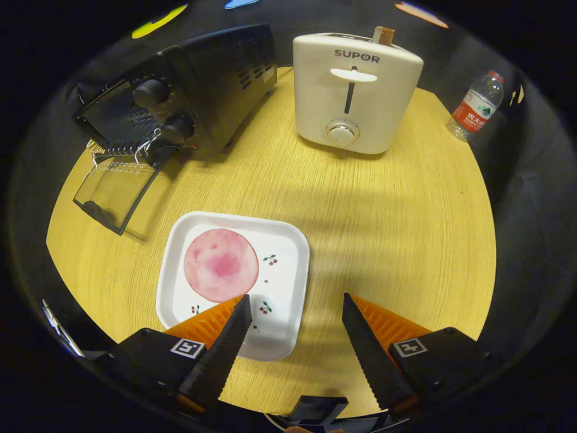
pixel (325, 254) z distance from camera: 0.170 m
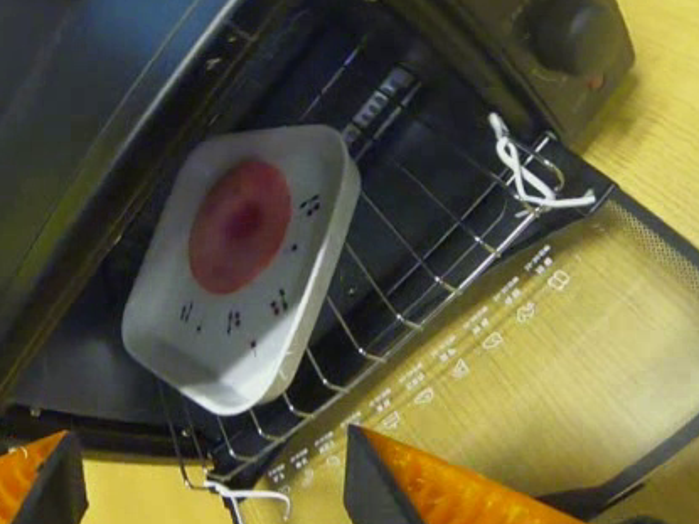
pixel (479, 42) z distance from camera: 0.160 m
